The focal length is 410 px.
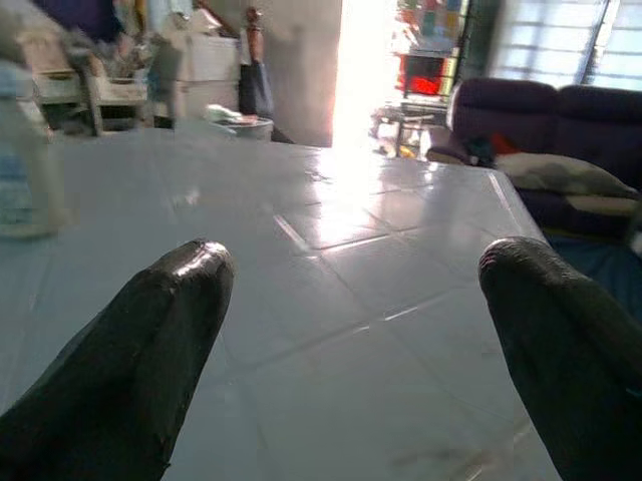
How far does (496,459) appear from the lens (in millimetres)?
191

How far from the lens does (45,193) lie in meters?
0.34

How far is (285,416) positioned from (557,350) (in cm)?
16.4

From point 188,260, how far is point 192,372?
0.02 meters

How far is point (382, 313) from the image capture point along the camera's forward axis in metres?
0.29

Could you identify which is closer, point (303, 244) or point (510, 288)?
point (510, 288)

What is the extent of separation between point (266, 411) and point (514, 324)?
6.16 inches

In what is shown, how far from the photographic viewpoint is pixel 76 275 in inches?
12.53

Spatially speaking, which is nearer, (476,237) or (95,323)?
(95,323)

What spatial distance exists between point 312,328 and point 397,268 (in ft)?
0.39

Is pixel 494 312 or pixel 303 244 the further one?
pixel 303 244

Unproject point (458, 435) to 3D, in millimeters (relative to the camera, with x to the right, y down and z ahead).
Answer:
(69, 99, 203)

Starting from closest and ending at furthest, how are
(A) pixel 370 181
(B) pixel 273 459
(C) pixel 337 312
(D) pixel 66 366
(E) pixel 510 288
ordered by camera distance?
(D) pixel 66 366, (E) pixel 510 288, (B) pixel 273 459, (C) pixel 337 312, (A) pixel 370 181

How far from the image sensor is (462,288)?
0.34m

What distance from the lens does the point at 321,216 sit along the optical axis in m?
0.47

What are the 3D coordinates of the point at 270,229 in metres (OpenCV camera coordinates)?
(-0.053, -0.008, 0.422)

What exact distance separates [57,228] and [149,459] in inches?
14.85

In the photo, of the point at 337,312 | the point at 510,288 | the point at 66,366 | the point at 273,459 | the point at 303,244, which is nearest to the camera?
the point at 66,366

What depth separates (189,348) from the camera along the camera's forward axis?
79 mm

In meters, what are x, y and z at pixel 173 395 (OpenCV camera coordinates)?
(-0.026, 0.028, 0.072)

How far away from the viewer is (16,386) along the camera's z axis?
212 millimetres

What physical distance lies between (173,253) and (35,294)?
0.879ft

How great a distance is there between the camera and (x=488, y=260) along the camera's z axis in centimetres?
10.1
